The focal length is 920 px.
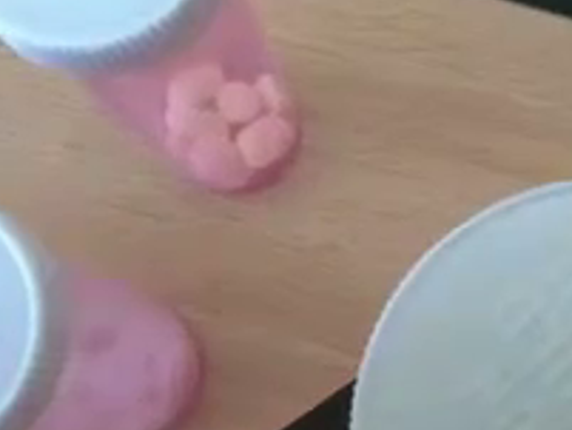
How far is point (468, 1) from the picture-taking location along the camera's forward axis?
152 mm

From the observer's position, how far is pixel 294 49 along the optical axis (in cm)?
15.7

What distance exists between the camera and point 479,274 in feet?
0.288

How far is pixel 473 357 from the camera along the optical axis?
8.6 centimetres

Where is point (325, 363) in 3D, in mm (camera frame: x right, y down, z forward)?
(7, 23, 144)

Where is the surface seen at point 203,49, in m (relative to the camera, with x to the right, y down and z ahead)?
(-0.008, -0.018, 0.109)

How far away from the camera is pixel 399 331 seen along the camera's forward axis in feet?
0.287

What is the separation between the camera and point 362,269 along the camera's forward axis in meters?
0.145

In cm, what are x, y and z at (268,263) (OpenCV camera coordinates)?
(-0.2, 0.8, 15.0)

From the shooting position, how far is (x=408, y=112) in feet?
0.489

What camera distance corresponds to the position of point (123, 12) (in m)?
0.095

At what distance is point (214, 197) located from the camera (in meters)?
0.155

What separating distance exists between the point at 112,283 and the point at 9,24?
2.34 inches

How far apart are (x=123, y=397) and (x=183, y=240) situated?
31 mm
